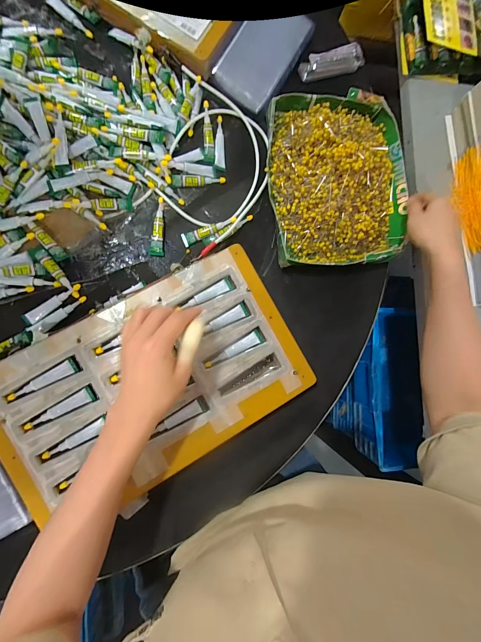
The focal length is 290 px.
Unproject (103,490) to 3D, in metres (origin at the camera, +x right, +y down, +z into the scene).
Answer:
(-0.126, 0.156, 0.271)

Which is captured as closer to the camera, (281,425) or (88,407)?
(88,407)

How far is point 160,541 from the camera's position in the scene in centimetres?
40.5

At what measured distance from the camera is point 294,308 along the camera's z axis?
45.9cm

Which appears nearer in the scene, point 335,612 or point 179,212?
point 335,612

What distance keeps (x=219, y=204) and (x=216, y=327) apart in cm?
19.6

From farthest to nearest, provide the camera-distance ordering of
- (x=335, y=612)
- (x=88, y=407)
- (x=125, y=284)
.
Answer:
(x=125, y=284), (x=88, y=407), (x=335, y=612)

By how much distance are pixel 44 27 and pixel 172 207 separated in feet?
1.081

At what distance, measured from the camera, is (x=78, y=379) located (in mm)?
367

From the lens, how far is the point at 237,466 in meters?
0.424

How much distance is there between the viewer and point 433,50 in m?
0.506

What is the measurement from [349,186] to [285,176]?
0.098m

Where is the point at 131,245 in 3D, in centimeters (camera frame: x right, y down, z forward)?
(-16.0, -11.1, 43.2)

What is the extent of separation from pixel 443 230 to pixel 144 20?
0.520m

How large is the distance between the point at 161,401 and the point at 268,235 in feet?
0.990

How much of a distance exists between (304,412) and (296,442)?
48 millimetres

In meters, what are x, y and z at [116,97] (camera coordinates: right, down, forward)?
(-0.182, -0.327, 0.430)

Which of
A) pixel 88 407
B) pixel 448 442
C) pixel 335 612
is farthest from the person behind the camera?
pixel 88 407

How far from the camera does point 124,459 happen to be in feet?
0.913

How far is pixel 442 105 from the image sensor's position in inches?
20.68

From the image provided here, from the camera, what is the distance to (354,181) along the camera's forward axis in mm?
439

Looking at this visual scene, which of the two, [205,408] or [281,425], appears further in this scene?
[281,425]

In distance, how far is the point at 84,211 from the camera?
1.331 feet
